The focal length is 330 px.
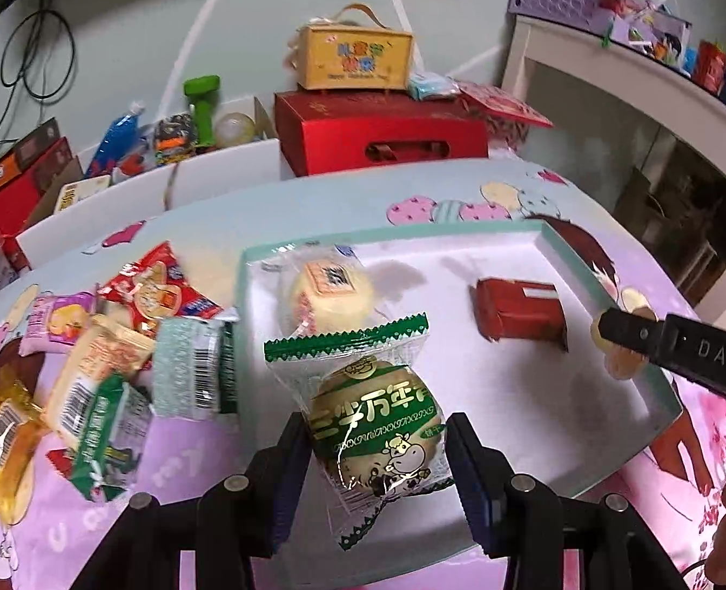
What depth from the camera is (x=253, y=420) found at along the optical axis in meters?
0.173

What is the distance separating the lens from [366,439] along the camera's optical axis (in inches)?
4.08

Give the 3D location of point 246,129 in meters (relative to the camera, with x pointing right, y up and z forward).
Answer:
(-0.175, 0.252, 0.434)

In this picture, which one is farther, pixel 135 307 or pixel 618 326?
pixel 135 307

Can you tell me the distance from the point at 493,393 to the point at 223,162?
388 millimetres

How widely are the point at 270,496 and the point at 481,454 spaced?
2.37 inches

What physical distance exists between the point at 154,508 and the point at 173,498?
116 mm

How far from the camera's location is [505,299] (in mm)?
223

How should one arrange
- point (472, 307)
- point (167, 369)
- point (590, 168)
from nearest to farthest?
point (167, 369)
point (472, 307)
point (590, 168)

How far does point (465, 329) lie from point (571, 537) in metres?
0.187

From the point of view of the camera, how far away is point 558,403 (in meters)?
0.193

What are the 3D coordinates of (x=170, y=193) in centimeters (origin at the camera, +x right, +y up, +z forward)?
(-24.2, 13.6, 35.8)

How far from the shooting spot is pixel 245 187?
40.3 cm

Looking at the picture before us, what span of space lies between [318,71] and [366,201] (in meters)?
0.356

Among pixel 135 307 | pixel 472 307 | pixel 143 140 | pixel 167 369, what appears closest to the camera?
pixel 167 369

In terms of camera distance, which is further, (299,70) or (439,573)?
(299,70)

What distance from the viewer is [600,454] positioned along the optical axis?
0.165 metres

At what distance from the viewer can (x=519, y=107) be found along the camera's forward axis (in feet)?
1.877

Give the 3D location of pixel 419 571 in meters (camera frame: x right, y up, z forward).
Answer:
(0.028, -0.141, 0.126)

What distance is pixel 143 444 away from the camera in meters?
0.161

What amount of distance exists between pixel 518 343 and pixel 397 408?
6.24 inches

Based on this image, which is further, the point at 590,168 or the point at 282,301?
the point at 590,168

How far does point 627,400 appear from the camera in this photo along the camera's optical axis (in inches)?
7.60
